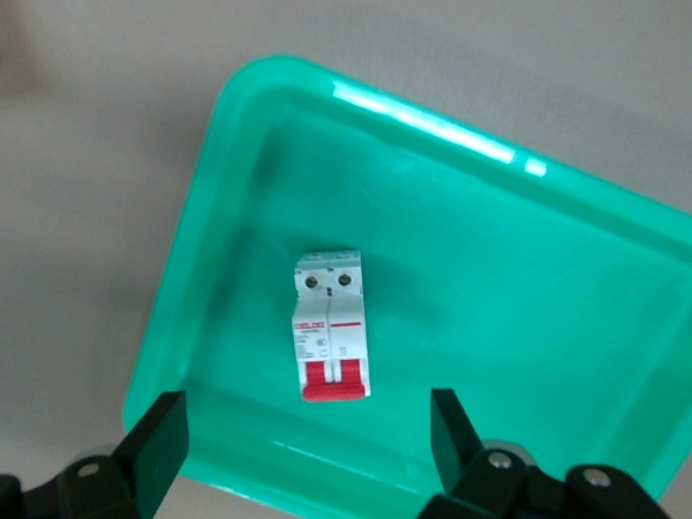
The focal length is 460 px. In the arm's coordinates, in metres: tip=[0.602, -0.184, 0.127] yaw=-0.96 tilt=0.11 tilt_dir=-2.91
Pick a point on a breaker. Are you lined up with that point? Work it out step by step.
Breaker: pixel (332, 327)
Spot straight below the gripper: (320, 325)
Offset right in the image: about 0.007 m
Offset up in the image: about -0.001 m
Image right, in the arm's axes = (cos(yaw), sin(yaw)) = (cos(-0.96), sin(-0.96)) = (0.574, -0.819)
Image up, in the arm's axes = (-sin(yaw), cos(yaw)) = (0.819, 0.574)
Move = offset right * image right + offset up * image up = 0.007 * (0.574, -0.819) + (-0.001) * (0.819, 0.574) = (0.003, -0.006) m
Goal = tip + move = (0.602, -0.184) + (0.003, -0.006) = (0.605, -0.190) m
Length of the move = sqrt(0.003^2 + (-0.006)^2) = 0.007 m
Lined up (within 0.02 m)? 0.007 < 0.02, so yes
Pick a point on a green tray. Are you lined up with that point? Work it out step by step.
Green tray: pixel (527, 305)
Spot straight below the gripper: (320, 325)
Offset right in the image: about 0.126 m
Offset up in the image: about -0.014 m, after correcting for the viewing angle (in raw pixels, the point is above the landing spot)
Image right, in the arm's axes = (cos(yaw), sin(yaw)) = (cos(-0.96), sin(-0.96)) = (0.574, -0.819)
Image up, in the arm's axes = (-sin(yaw), cos(yaw)) = (0.819, 0.574)
Move = offset right * image right + offset up * image up = 0.126 * (0.574, -0.819) + (-0.014) * (0.819, 0.574) = (0.061, -0.111) m
Goal = tip + move = (0.602, -0.184) + (0.061, -0.111) = (0.663, -0.295) m
Length of the move = sqrt(0.061^2 + (-0.111)^2) = 0.127 m
Lined up (within 0.02 m)? 0.127 >= 0.02, so no
